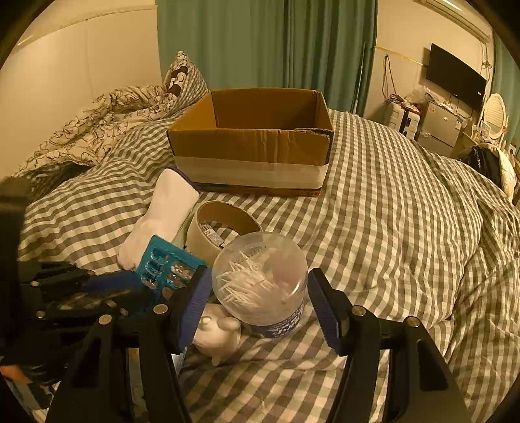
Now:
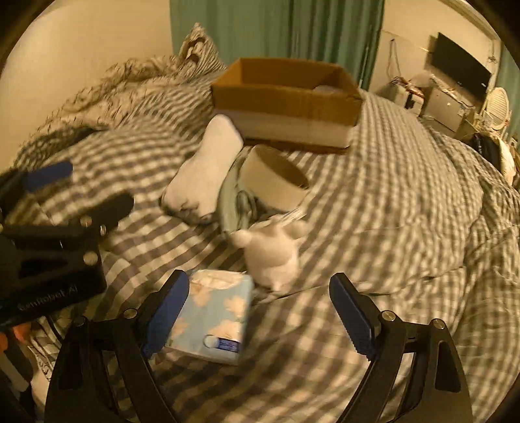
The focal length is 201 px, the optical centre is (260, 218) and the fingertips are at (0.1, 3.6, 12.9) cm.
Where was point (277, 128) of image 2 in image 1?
[238, 174]
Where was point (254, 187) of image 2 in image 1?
[198, 253]
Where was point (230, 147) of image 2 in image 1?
[179, 204]
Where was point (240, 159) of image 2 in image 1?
[190, 216]
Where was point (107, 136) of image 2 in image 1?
[75, 186]
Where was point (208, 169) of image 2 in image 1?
[154, 232]
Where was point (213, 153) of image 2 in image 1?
[159, 214]
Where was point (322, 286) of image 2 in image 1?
[259, 361]
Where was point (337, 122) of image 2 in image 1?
[303, 163]
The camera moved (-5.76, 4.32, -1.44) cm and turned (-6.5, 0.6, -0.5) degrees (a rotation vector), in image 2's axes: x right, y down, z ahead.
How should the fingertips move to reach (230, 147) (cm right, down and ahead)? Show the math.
Same point in image 1: (179, 204)
Lens distortion: small
Without the rotation = (179, 204) rotated by (6.5, -0.6, 0.5) degrees = (176, 180)
Parallax in x = 176 - 230 = -54 px
Pixels from centre = 176 - 260 = -84 px
Depth = (focal length * move right - pixels from centre * move ahead) / parallax = (201 * (-5.76) - (-84) * (-1.44)) / (-54) = (-1157.76 - 120.96) / (-54) = -1278.72 / (-54) = 23.7 cm
Right of the camera ≈ -3.7 cm
Down from the camera ≈ -8.8 cm
From the fingertips = (right, down, depth) - fingertips = (-3.7, -8.8, 23.7) - (0.1, 3.6, 12.9) = (-3.8, -12.4, 10.8) cm
If I closed now, would that point be between the fingertips? no
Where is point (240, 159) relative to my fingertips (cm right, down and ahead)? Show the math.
Same point in image 1: (190, 216)
Lens distortion: small
Without the rotation = (190, 216) rotated by (6.5, -0.6, 0.5) degrees = (187, 192)
Parallax in x = 187 - 240 = -53 px
Pixels from centre = 187 - 260 = -73 px
Depth = (focal length * move right - pixels from centre * move ahead) / parallax = (201 * (-5.76) - (-73) * (-1.44)) / (-53) = (-1157.76 - 105.12) / (-53) = -1262.88 / (-53) = 23.8 cm
Right of the camera ≈ -2.4 cm
Down from the camera ≈ -7.2 cm
From the fingertips = (right, down, depth) - fingertips = (-2.4, -7.2, 23.8) - (0.1, 3.6, 12.9) = (-2.5, -10.8, 10.9) cm
If I closed now, would that point be between the fingertips? no
